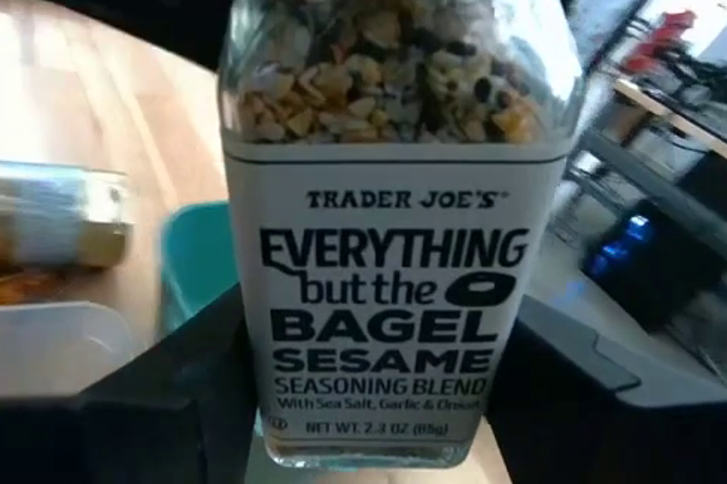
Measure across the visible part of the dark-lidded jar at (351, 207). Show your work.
Actual size ≈ 3.9 cm
Edges: (231, 207), (548, 207)
Size in pixels = 548 - 231 = 317 px
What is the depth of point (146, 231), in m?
0.346
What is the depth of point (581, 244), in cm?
278.4
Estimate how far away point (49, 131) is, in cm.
38.7
